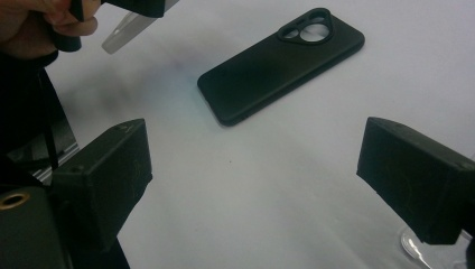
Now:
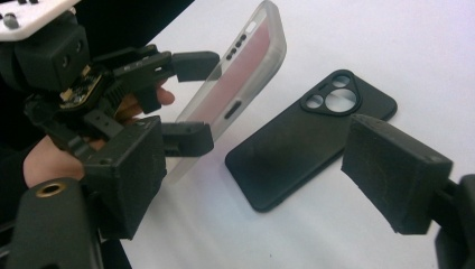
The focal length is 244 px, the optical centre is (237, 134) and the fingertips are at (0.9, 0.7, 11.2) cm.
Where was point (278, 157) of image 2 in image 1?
[249, 77]
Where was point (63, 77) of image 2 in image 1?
out of view
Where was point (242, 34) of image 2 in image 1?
out of view
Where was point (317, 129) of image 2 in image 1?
[290, 55]
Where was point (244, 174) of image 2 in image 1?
[214, 90]
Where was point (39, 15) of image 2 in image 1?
out of view
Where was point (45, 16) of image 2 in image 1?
out of view
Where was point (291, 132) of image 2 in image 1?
[265, 57]
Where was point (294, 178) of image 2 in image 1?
[262, 94]
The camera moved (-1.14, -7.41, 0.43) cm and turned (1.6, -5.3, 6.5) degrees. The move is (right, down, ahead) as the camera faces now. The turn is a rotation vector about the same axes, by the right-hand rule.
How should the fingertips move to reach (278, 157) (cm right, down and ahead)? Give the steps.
Match in image 1: (249, 77)
Lens distortion: small
Without the rotation = (249, 77) rotated by (-1.6, 5.3, -6.5) degrees = (265, 81)
Shift in y = 81 - 157 = -76 px
Pixels from centre = 81 - 134 = -53 px
Depth = (focal length · move down - pixels from centre · move ahead) / shift = (244 · (-7.41) - (-53) · 0.43) / (-76) = (-1808.04 - (-22.79)) / (-76) = -1785.25 / (-76) = 23.5 cm
Right of the camera = (x - centre x) · depth / focal length = (278 - 237) · 23.5 / 244 = 3.9 cm
Down from the camera = (y - centre y) · depth / focal length = (157 - 134) · 23.5 / 244 = 2.2 cm
From the fingertips = (right, down, depth) - fingertips = (3.9, 2.2, 23.5) - (0.9, 0.7, 11.2) = (3.0, 1.5, 12.3) cm
Is that point where the fingertips would close? no
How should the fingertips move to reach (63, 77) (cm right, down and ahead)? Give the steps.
Match in image 1: out of view, so can't triangulate
Depth by eye ≈ 16.1 cm
Right of the camera = (x - centre x) · depth / focal length = (63 - 237) · 16.1 / 244 = -11.5 cm
Down from the camera = (y - centre y) · depth / focal length = (77 - 134) · 16.1 / 244 = -3.8 cm
From the fingertips = (right, down, depth) - fingertips = (-11.5, -3.8, 16.1) - (0.9, 0.7, 11.2) = (-12.4, -4.5, 4.9) cm
Is that point where the fingertips would close? no
